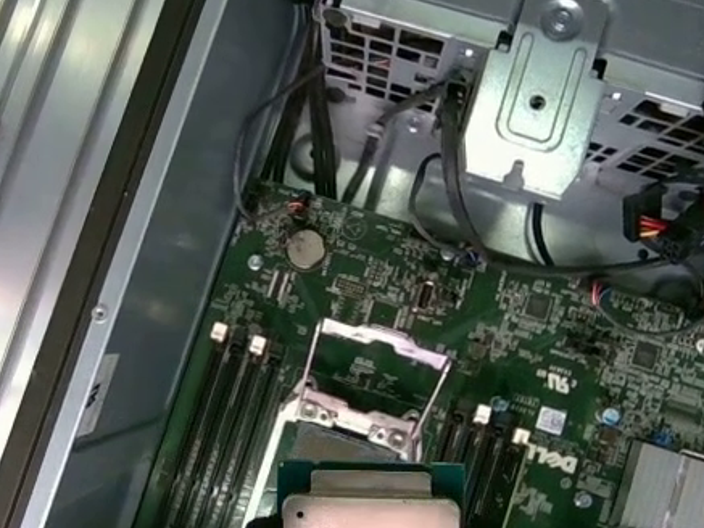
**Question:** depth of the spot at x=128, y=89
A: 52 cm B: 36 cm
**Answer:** B

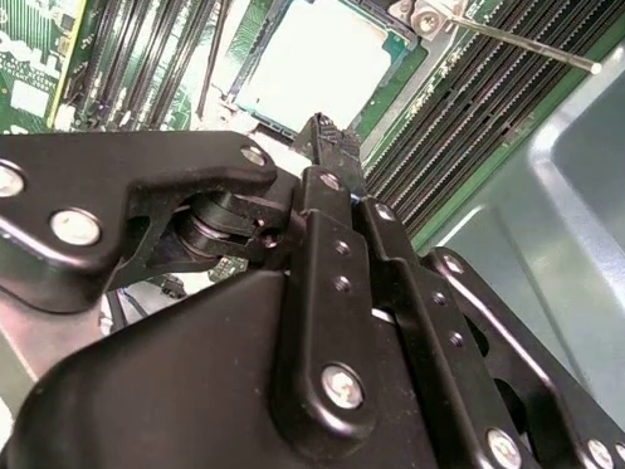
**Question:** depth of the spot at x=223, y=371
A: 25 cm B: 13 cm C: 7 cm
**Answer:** C

